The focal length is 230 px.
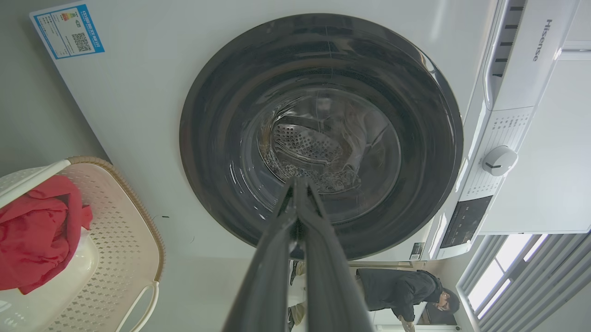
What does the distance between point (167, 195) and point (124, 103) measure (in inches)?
7.92

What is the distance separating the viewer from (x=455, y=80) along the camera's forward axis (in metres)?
0.33

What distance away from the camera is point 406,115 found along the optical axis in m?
0.34

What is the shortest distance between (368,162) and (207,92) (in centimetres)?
30.6

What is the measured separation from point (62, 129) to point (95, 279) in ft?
1.00

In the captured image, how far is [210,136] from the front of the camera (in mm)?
389

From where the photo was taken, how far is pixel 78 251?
423 millimetres

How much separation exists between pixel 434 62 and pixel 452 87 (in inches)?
1.87

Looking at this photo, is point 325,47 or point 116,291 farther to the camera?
point 116,291

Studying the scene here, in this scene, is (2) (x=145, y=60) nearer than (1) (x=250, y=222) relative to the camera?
Yes

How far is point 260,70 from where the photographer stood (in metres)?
0.33

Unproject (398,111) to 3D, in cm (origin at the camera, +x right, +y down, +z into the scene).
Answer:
(15.6, -10.0, 34.3)

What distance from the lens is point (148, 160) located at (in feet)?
1.48

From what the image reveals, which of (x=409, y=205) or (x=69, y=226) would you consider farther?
(x=409, y=205)

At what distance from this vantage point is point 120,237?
42.7 cm

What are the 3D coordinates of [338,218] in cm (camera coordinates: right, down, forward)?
(9.5, 9.5, 51.3)

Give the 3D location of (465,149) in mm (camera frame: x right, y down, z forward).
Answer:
(292, -48, 385)

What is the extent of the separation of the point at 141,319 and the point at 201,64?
0.47 meters

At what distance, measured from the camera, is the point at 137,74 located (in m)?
0.36

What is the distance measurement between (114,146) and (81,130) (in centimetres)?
8.6

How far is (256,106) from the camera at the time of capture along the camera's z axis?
1.243 ft
